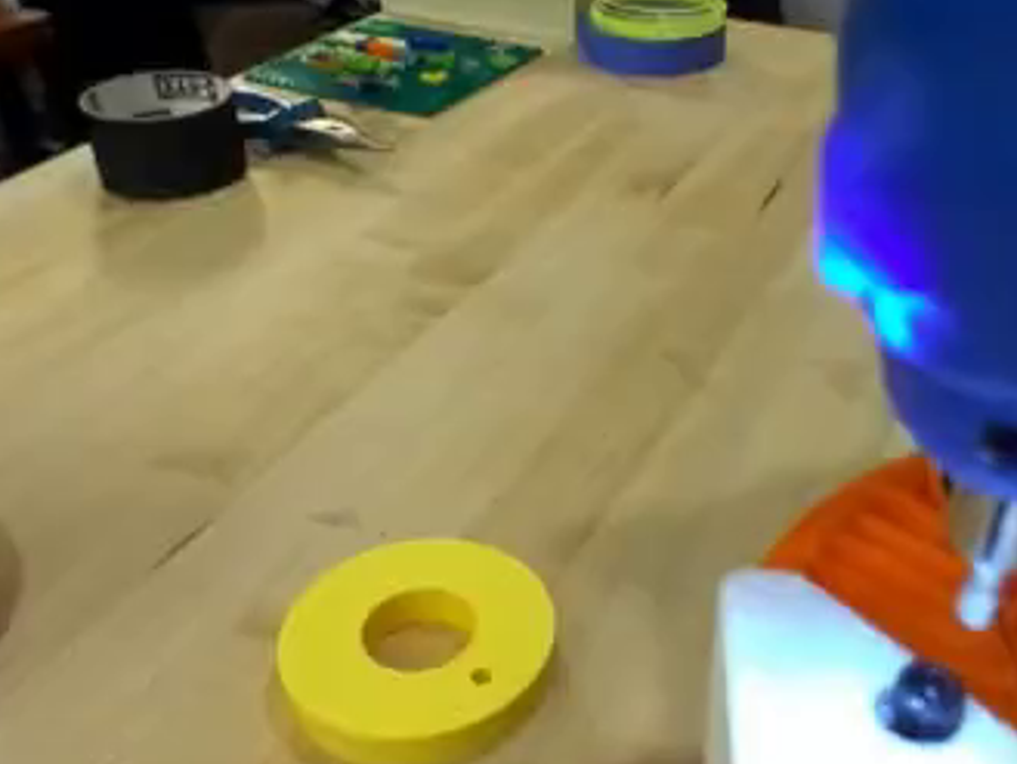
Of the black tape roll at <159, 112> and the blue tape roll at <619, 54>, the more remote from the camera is the blue tape roll.
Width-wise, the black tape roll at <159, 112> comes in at 8.1 cm.
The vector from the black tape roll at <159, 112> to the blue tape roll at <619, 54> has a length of 34.5 cm.
